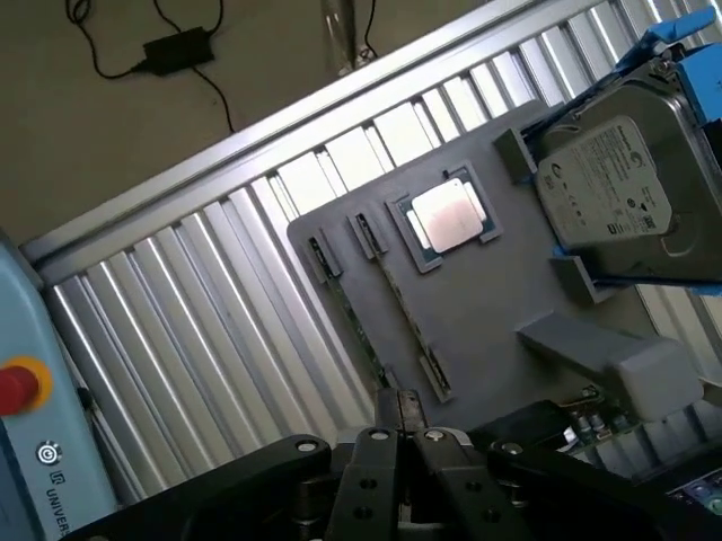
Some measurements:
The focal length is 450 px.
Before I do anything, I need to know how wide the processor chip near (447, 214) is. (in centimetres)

~5.0 centimetres

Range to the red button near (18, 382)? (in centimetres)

~27.3 centimetres

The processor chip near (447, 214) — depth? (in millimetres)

~304 millimetres

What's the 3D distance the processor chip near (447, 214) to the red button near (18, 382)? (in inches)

~11.6 inches

